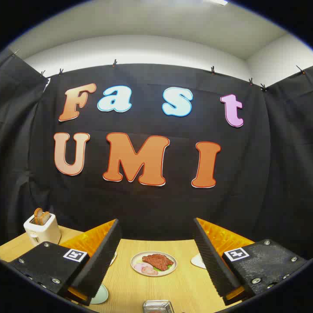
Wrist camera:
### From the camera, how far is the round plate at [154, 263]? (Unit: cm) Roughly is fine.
45

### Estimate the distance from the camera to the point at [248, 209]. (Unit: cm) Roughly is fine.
81

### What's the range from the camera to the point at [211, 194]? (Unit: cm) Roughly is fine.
81

